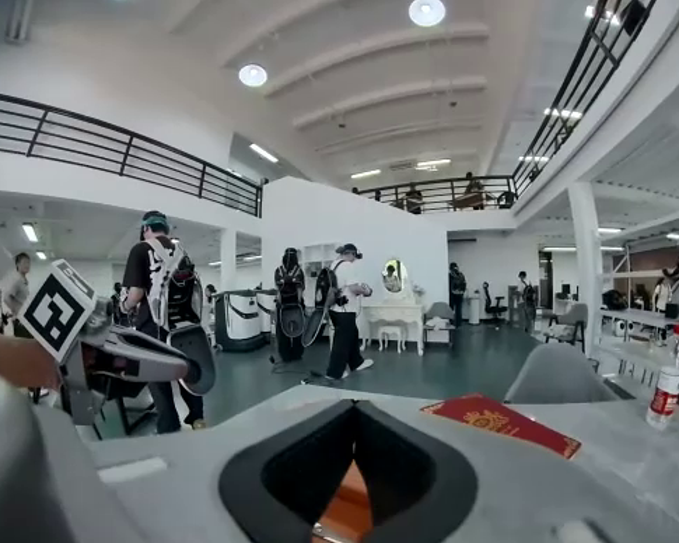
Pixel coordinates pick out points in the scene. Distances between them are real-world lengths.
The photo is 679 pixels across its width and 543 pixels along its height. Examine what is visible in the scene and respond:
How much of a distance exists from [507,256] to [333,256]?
427.9 cm

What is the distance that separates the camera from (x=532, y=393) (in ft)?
1.719

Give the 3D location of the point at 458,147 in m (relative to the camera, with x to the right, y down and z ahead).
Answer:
(3.762, -4.148, 5.859)

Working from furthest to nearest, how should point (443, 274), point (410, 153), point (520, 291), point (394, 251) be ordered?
point (410, 153) → point (520, 291) → point (394, 251) → point (443, 274)

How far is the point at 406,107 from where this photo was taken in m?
4.870

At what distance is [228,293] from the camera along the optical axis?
348.9cm

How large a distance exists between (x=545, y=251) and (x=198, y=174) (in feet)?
26.573

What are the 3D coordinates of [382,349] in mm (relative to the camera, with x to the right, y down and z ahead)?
(698, 1262, 3236)

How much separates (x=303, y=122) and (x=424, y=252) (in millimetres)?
5331

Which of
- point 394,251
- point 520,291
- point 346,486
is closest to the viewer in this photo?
point 346,486

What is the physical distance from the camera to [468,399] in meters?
0.373

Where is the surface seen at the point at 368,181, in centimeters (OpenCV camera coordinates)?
(105.3, -338.7, 763.3)

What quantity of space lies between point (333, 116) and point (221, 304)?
18.628 ft

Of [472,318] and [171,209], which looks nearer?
[171,209]

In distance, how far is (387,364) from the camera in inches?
101.91

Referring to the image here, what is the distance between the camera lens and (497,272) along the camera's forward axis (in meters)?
4.428

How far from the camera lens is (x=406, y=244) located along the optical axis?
3.417 m

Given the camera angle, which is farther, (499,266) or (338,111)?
(338,111)

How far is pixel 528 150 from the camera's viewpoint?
115.10 inches

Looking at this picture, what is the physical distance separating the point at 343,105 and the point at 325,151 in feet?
6.482

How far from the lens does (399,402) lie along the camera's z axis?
484 millimetres

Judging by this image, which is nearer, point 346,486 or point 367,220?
point 346,486

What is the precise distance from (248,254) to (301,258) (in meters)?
3.085
